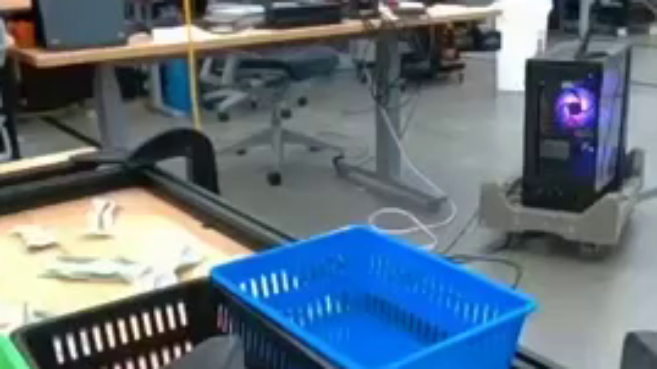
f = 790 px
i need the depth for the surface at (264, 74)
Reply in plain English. Looks like 376 cm.
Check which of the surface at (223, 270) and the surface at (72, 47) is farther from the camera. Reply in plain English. The surface at (72, 47) lies farther out.
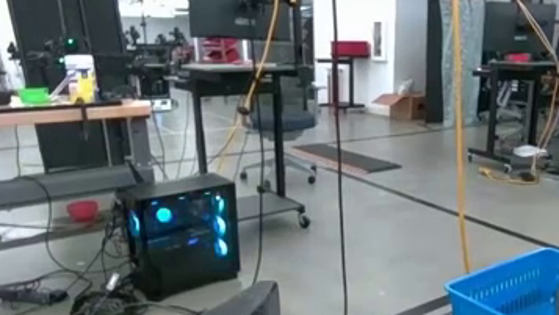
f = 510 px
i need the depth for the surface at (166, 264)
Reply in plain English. Looks like 194 cm.
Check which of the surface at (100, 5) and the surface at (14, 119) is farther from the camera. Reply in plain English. The surface at (100, 5) lies farther out.
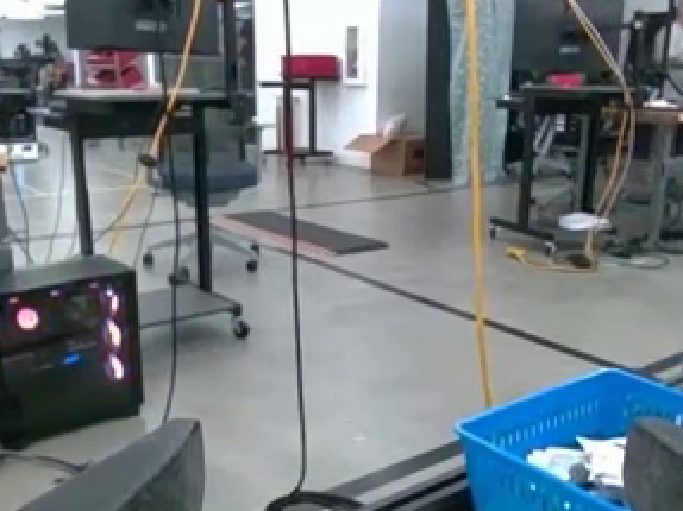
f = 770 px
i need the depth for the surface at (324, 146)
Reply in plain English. Looks like 535 cm.
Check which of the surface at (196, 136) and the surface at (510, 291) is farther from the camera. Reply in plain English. The surface at (510, 291) lies farther out.
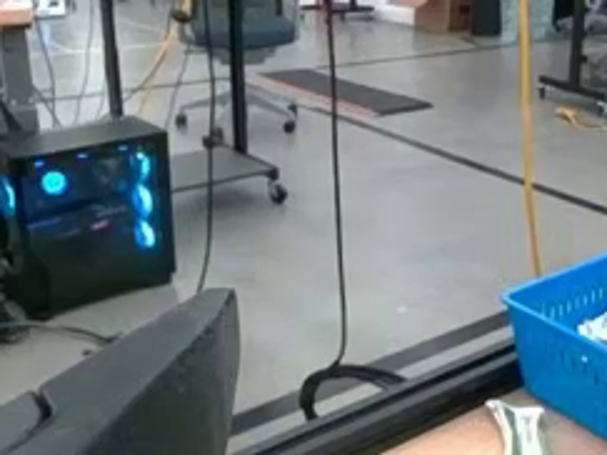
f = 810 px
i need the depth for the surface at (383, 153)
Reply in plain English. Looks like 350 cm.
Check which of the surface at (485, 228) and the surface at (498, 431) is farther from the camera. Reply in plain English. The surface at (485, 228) lies farther out.
